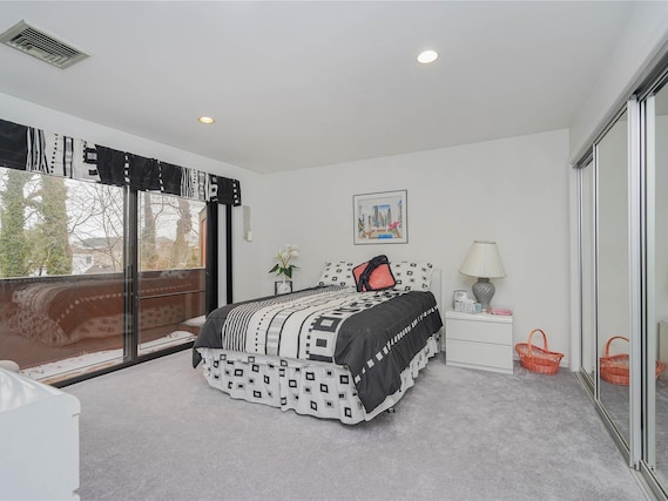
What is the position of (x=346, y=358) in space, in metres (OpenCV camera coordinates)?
(0.08, 0.66, 2.12)

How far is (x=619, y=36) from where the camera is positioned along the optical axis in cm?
196

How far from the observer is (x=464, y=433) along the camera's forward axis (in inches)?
83.9

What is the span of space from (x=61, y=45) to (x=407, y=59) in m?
2.03

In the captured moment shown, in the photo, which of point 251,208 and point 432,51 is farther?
point 251,208

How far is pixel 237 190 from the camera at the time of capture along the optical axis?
15.0ft

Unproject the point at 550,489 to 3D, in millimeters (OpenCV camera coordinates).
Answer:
(1005, 1116, 1635)

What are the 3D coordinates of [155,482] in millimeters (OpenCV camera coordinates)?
(-870, 1131, 1678)

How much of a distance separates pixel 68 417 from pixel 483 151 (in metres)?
4.02

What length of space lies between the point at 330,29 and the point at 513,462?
251cm

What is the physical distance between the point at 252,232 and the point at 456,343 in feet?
10.00

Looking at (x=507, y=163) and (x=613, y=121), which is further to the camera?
(x=507, y=163)

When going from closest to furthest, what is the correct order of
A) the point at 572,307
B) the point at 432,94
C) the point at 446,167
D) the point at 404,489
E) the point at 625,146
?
the point at 404,489 → the point at 625,146 → the point at 432,94 → the point at 572,307 → the point at 446,167

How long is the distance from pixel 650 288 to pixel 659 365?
0.35m

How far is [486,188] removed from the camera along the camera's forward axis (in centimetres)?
378

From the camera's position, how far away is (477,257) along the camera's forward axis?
3.44 m

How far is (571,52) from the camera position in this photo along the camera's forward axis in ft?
6.99

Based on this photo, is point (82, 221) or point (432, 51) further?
point (82, 221)

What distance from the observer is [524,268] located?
362cm

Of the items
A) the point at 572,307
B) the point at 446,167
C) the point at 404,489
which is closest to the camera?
the point at 404,489

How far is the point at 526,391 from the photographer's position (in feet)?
9.12

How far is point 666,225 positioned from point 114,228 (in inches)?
157

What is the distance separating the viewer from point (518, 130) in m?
3.47
